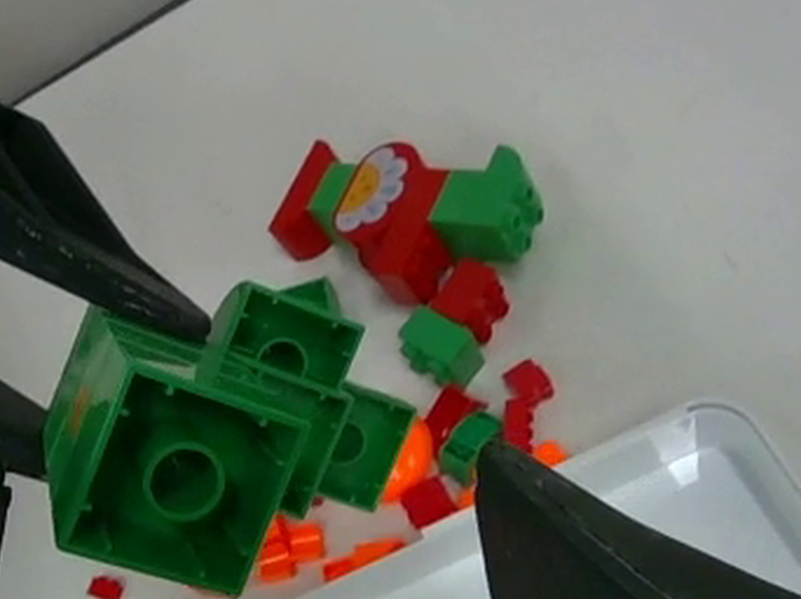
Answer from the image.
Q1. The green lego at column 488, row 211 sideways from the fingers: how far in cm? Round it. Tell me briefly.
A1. Estimate: 11 cm to the right.

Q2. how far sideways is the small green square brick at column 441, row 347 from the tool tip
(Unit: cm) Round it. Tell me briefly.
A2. Something like 9 cm to the right.

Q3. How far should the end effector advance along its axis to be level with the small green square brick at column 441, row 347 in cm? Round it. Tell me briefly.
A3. 20 cm in the pointing direction.

